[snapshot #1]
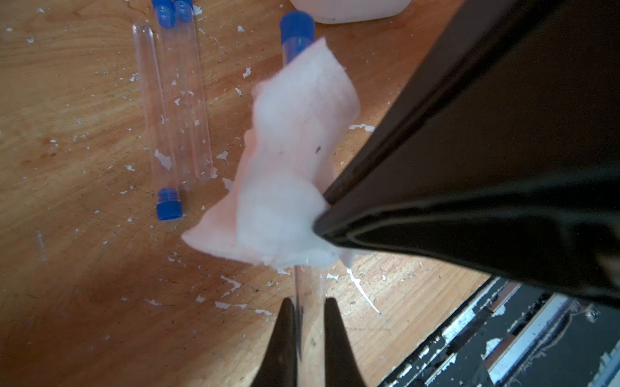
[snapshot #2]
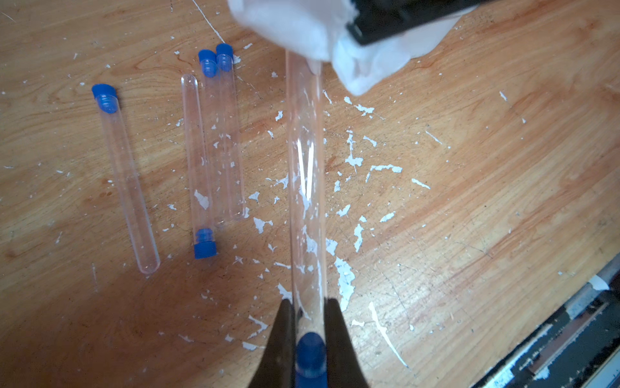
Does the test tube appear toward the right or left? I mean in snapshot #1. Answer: left
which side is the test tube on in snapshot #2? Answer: left
